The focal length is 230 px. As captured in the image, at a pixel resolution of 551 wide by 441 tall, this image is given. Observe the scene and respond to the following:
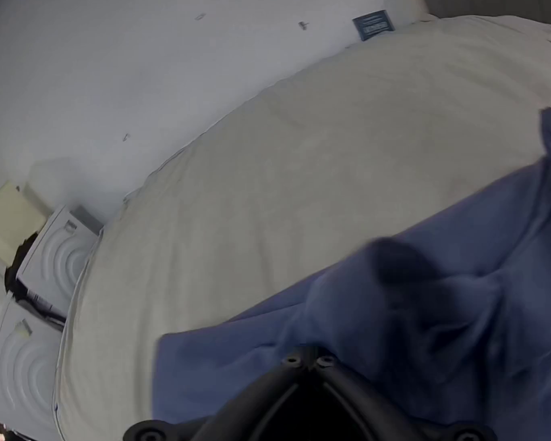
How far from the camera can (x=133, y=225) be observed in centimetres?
57.7

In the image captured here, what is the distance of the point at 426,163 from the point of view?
163 mm

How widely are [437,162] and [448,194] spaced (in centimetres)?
3.9

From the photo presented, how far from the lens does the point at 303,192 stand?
228 millimetres

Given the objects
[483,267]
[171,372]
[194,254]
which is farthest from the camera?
[194,254]

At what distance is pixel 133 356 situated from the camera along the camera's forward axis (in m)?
0.23

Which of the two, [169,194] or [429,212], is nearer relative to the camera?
[429,212]

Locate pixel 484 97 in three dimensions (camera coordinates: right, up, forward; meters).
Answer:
(0.236, 0.157, 0.168)

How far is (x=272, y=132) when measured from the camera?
38.8cm

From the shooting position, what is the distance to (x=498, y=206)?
0.312 ft

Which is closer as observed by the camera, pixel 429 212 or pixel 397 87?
pixel 429 212

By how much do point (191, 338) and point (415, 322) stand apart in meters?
0.17

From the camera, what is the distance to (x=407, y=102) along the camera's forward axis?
237mm

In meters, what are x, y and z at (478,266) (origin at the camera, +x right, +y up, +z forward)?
(0.109, -0.022, 0.089)

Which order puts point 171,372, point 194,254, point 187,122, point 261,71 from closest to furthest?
1. point 171,372
2. point 194,254
3. point 261,71
4. point 187,122

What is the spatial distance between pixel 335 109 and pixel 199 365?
36.0 cm

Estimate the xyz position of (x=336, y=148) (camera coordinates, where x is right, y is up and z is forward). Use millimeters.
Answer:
(67, 83, 246)

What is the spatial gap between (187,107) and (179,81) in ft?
0.45

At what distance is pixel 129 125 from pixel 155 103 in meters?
0.19

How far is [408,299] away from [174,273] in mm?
267

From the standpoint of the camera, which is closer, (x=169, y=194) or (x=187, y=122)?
(x=169, y=194)

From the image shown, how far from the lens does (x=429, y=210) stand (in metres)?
0.14

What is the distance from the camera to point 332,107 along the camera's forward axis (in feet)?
1.08
